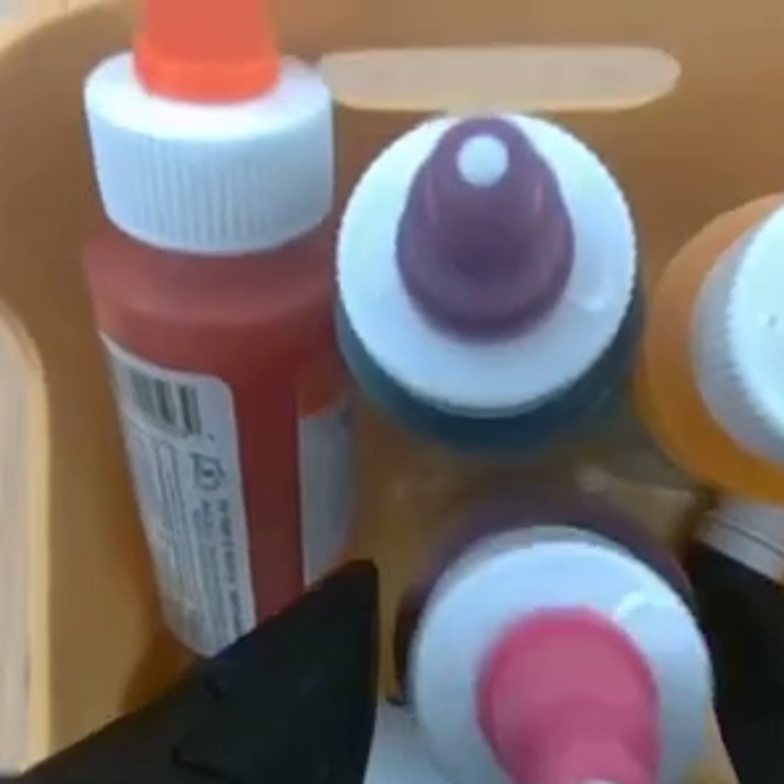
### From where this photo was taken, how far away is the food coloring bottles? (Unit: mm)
75

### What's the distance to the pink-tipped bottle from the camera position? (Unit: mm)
74

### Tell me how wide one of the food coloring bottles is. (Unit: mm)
28

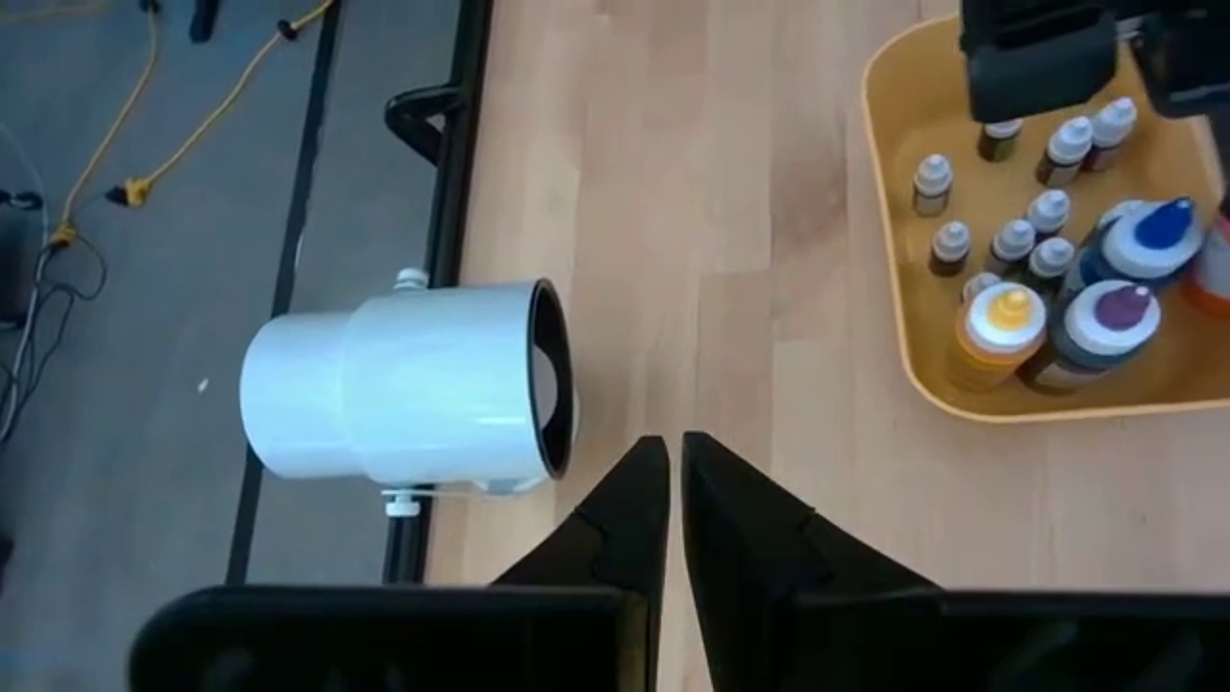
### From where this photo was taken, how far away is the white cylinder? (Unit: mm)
290

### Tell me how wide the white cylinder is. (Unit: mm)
104

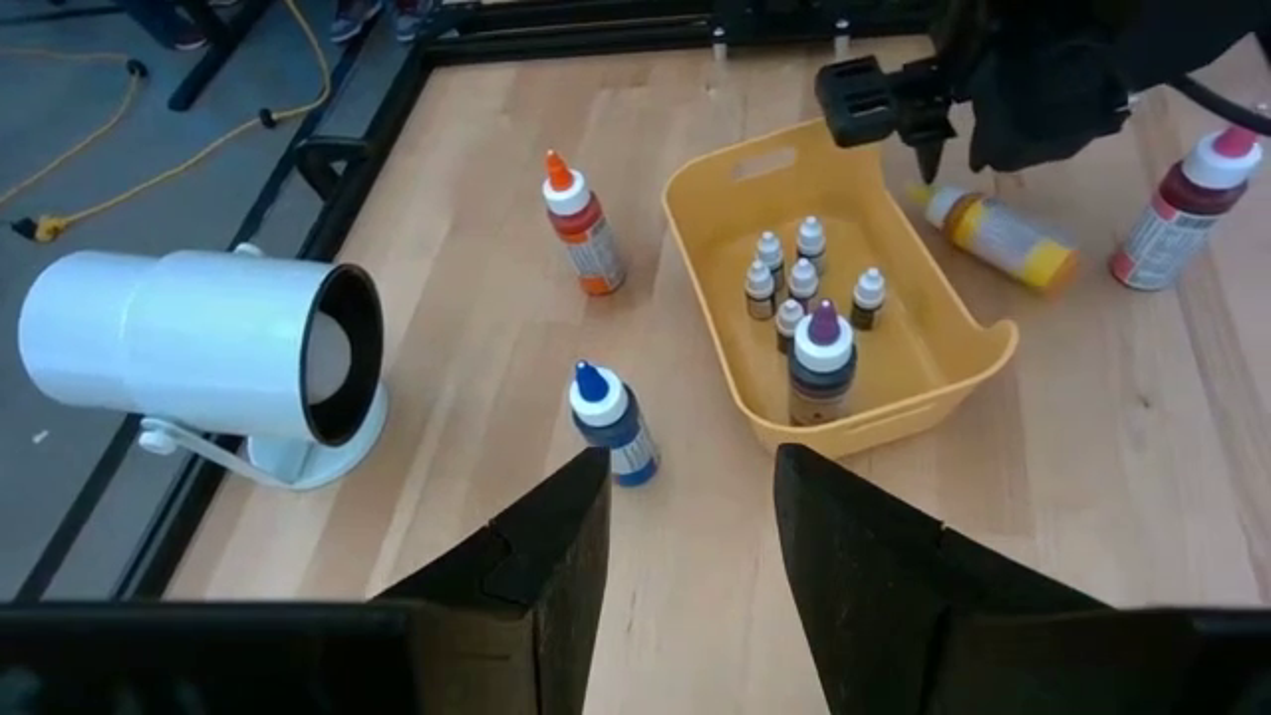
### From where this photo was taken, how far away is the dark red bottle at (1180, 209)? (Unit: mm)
344

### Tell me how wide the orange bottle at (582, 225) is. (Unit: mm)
32

